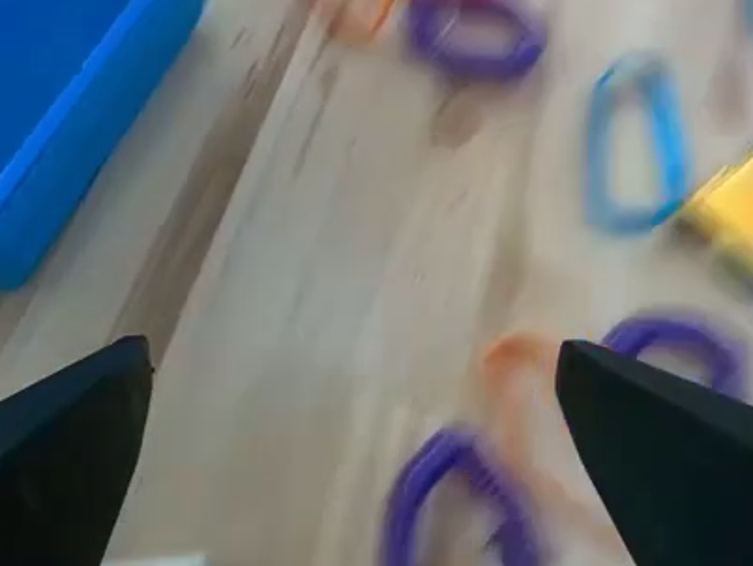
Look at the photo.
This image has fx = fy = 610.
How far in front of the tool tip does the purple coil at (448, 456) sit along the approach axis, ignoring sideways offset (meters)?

0.045 metres.

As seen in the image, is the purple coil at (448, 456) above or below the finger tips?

In the image, the purple coil at (448, 456) is below the finger tips.

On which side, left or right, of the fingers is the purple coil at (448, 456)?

I'm going with right.

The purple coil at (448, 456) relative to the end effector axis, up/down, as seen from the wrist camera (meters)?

Go 0.053 metres down.

